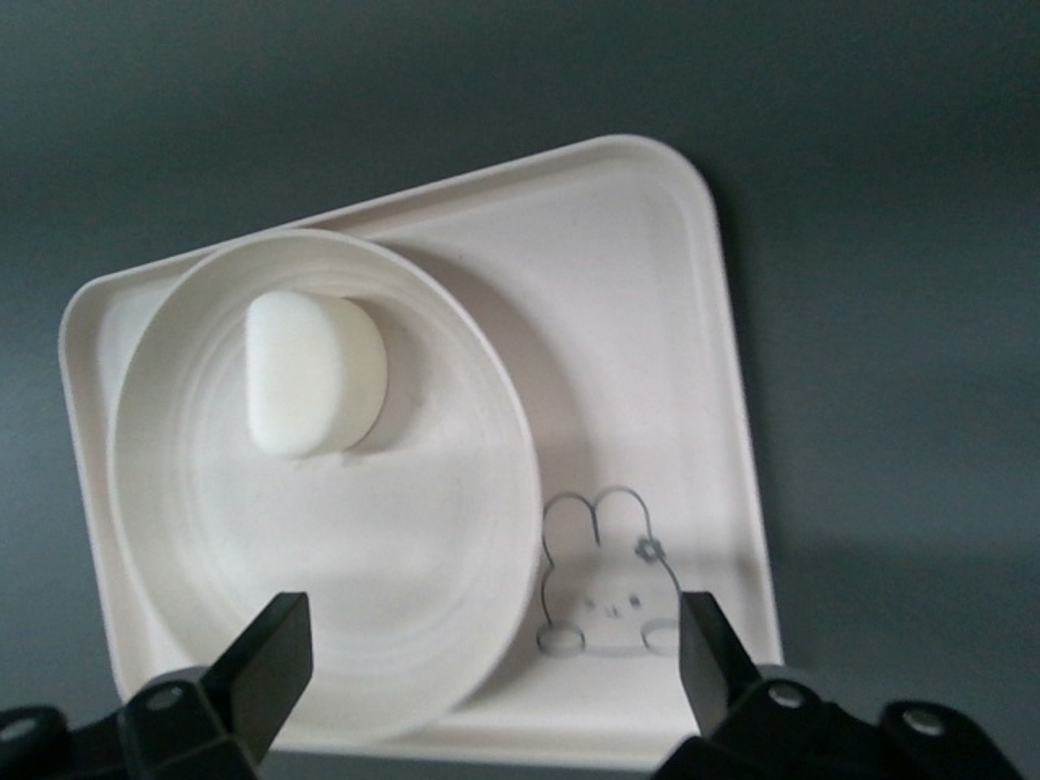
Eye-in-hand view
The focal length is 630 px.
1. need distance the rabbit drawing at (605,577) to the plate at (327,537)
Best guess: 0.117 m.
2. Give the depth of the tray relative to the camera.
That's 0.216 m.
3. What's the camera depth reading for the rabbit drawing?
Around 0.226 m.
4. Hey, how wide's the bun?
I'd put it at 0.049 m.
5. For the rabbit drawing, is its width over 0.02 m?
yes
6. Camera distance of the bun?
The depth is 0.215 m.
